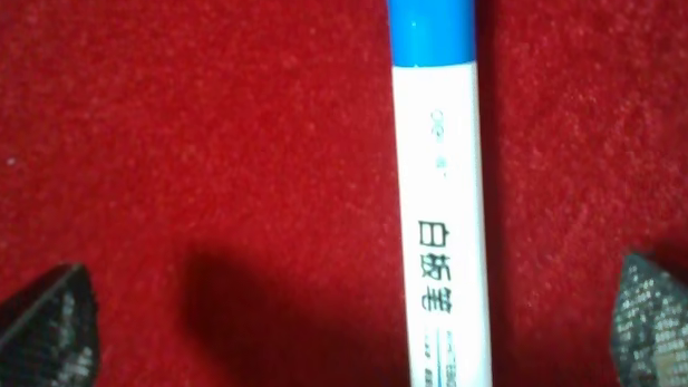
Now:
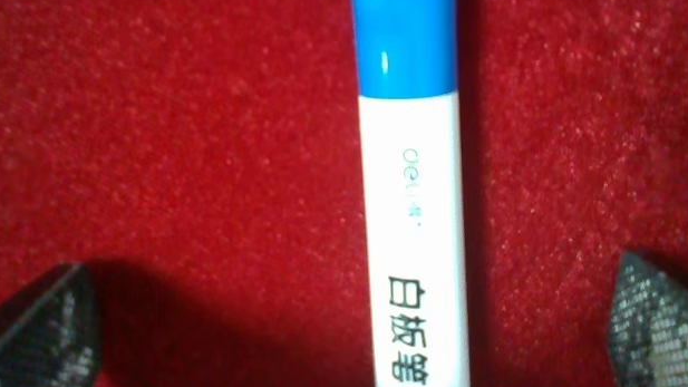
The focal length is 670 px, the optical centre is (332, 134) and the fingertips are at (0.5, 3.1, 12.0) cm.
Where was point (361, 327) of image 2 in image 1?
[394, 269]
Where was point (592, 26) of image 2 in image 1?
[591, 6]
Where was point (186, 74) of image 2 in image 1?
[245, 51]
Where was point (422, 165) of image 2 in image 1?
[446, 123]
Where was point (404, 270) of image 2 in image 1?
[431, 214]
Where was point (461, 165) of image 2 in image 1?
[479, 125]
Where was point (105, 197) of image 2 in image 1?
[177, 159]
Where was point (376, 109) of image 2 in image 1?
[407, 77]
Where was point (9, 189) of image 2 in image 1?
[95, 151]
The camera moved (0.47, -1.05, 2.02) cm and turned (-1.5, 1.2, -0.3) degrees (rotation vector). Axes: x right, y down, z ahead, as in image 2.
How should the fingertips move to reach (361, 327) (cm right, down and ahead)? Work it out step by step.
In image 1: (394, 269)
Lens distortion: small
With the camera's turn undone = (394, 269) rotated by (1.5, -1.2, 0.3) degrees = (379, 251)
Shift in y = 251 - 327 = -76 px
Pixels from centre = 251 - 134 = 117 px
Depth = (focal length * move down - pixels from centre * move ahead) / shift = (670 * (-1.05) - 117 * 2.02) / (-76) = (-703.5 - 236.34) / (-76) = -939.84 / (-76) = 12.4 cm
Right of the camera = (x - centre x) * depth / focal length = (361 - 332) * 12.4 / 670 = 0.5 cm
Down from the camera = (y - centre y) * depth / focal length = (327 - 134) * 12.4 / 670 = 3.6 cm
From the fingertips = (right, down, depth) - fingertips = (0.5, 3.6, 12.4) - (0.5, 3.1, 12.0) = (0.0, 0.5, 0.4) cm
Would the fingertips close on that exact spot? yes
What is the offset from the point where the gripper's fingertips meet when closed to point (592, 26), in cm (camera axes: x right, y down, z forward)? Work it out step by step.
In image 1: (591, 6)
Lens distortion: small
With the camera's turn undone = (591, 6) rotated by (1.5, -1.2, 0.3) degrees = (577, -10)
Shift in y = -10 - 26 = -36 px
Pixels from centre = -10 - 134 = -144 px
Depth = (focal length * move down - pixels from centre * move ahead) / shift = (670 * (-1.05) - (-144) * 2.02) / (-36) = (-703.5 - (-290.88)) / (-36) = -412.62 / (-36) = 11.5 cm
Right of the camera = (x - centre x) * depth / focal length = (592 - 332) * 11.5 / 670 = 4.5 cm
Down from the camera = (y - centre y) * depth / focal length = (26 - 134) * 11.5 / 670 = -1.9 cm
From the fingertips = (right, down, depth) - fingertips = (4.5, -1.9, 11.5) - (0.5, 3.1, 12.0) = (4.0, -5.0, -0.5) cm
Would the fingertips close on that exact spot? no
